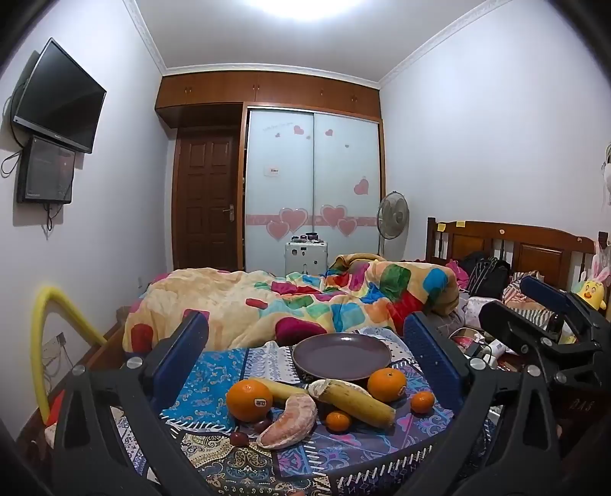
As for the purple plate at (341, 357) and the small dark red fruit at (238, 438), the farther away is the purple plate.
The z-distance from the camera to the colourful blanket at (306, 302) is 876mm.
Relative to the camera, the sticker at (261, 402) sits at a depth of 252mm.
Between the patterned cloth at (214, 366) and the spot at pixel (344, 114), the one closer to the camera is the patterned cloth at (214, 366).
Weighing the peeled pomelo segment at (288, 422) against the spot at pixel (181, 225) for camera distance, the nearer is the peeled pomelo segment at (288, 422).
